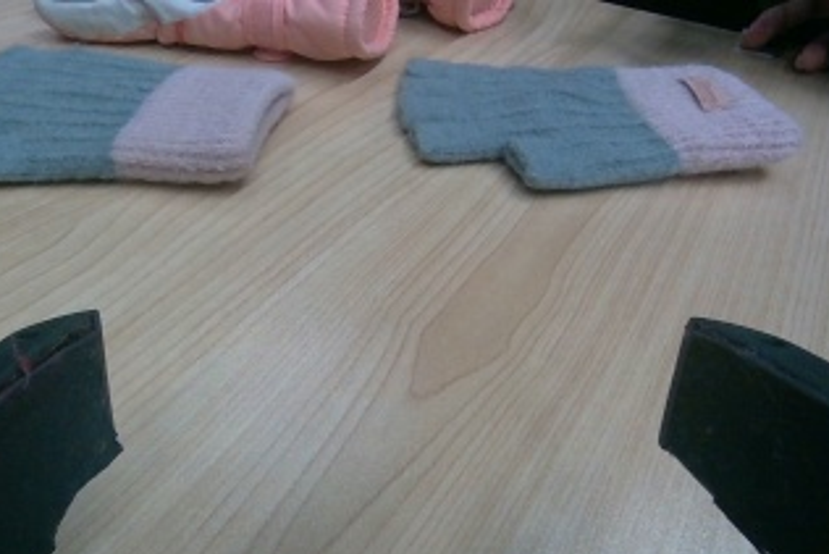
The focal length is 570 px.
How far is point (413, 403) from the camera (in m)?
0.15
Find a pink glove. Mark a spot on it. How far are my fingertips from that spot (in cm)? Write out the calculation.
Where the fingertips would meet: pixel (381, 353), depth ≈ 11.4 cm
Pink glove: pixel (318, 30), depth ≈ 27.2 cm
Ahead = object depth - fingertip depth = 27.2 - 11.4 = 15.8 cm
Right of the fingertips ≈ -1.7 cm
Down from the fingertips ≈ -14.4 cm
Straight-line distance = √(ahead² + right² + down²) = √(15.8² + (-1.7)² + (-14.4)²) = 21.4 cm
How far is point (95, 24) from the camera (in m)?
0.30
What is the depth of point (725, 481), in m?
0.08
